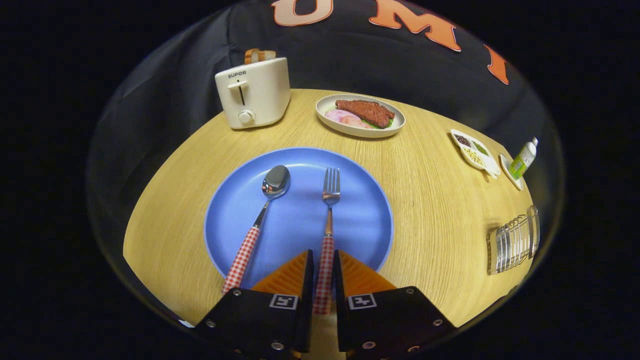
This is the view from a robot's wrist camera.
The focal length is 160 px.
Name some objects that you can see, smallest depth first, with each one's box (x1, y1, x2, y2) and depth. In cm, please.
1. blue plate: [204, 148, 394, 288], 18.5 cm
2. fork with checkered handle: [313, 168, 340, 314], 19.9 cm
3. spoon with checkered handle: [222, 165, 290, 294], 20.4 cm
4. white toaster: [215, 58, 290, 129], 24.1 cm
5. cooked meat steak: [336, 100, 394, 128], 32.4 cm
6. small white plate: [316, 94, 406, 138], 36.9 cm

